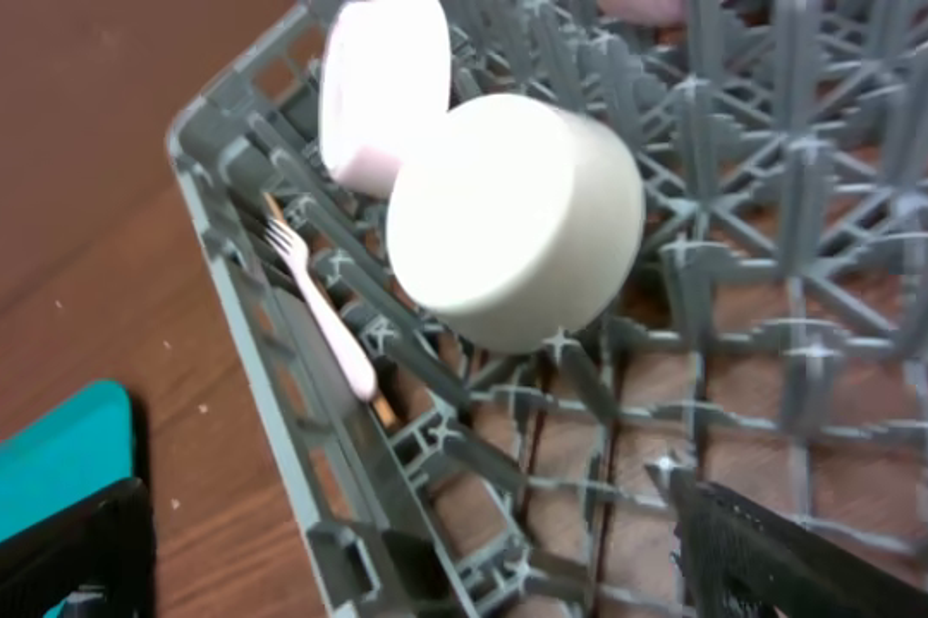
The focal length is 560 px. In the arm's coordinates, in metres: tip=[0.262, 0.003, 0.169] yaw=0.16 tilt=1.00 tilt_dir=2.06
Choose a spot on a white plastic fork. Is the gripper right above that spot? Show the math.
White plastic fork: pixel (322, 309)
Spot straight below the gripper: (583, 563)
Offset right in the picture ≈ -0.137 m
Offset up in the picture ≈ 0.142 m
Picture right, in the arm's axes = (cos(yaw), sin(yaw)) = (cos(0.16), sin(0.16)) = (0.987, 0.159)
Picture up, in the arm's axes = (-sin(yaw), cos(yaw)) = (-0.159, 0.987)
Move = offset right × picture right + offset up × picture up = -0.137 × (0.987, 0.159) + 0.142 × (-0.159, 0.987) = (-0.158, 0.118) m
Target = tip + move = (0.262, 0.003) + (-0.158, 0.118) = (0.104, 0.121) m
Distance to move = √((-0.158)² + 0.118²) = 0.197 m
Lined up (within 0.02 m)? 0.197 ≥ 0.02, so no
